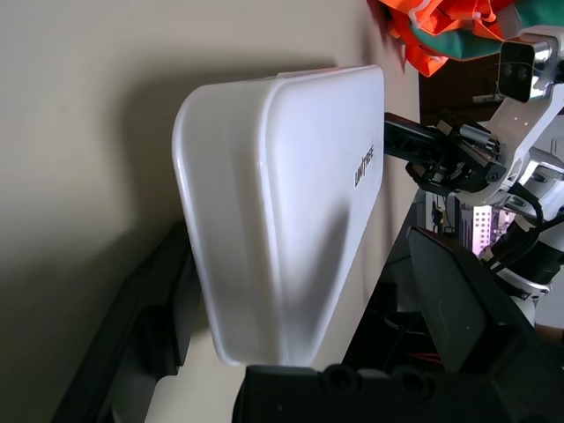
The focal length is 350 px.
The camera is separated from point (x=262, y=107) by eight centimetres.
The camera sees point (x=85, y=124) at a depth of nine centimetres.
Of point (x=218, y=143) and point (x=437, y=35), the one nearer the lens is point (x=218, y=143).
